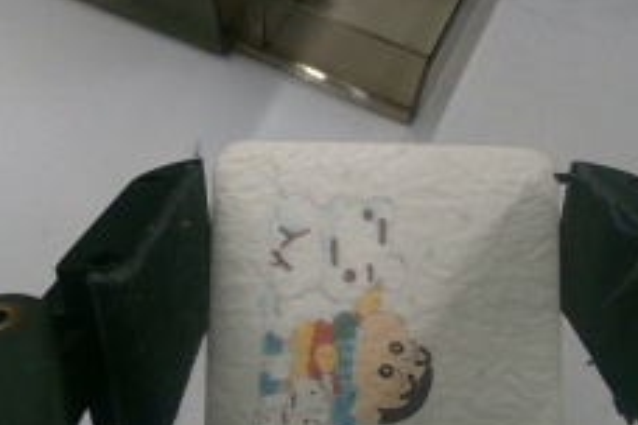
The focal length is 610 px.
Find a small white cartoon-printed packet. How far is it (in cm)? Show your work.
Pixel: (387, 395)
Opposite edges: (214, 318), (558, 318)
Size in pixels = 558 - 214 = 344 px
Real size ≈ 5.1 cm
Depth = focal length · real size / size in pixels = 610 · 5.1 / 344 = 9.0 cm
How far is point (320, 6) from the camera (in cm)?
25.7
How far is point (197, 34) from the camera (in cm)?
23.5
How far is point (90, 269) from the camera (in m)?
0.068
